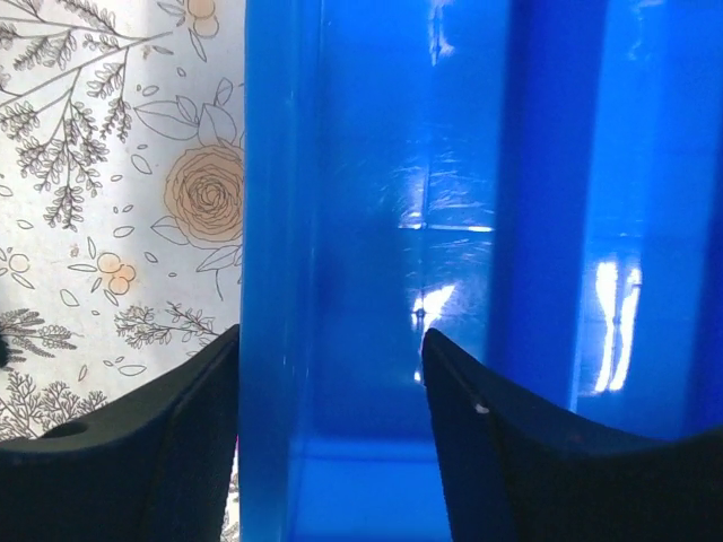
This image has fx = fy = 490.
Operator: The spot at (x=494, y=80) vs the spot at (x=266, y=36), which is nearer the lens?
Robot: the spot at (x=266, y=36)
Operator: How far back from the lens is the spot at (x=717, y=37)? Report lengths in centimetres.
Robot: 18.6 centimeters
Operator: For the log: distance between the spot at (x=158, y=519) and the spot at (x=162, y=360)? Report lengths in centimetres.
Robot: 13.0 centimeters
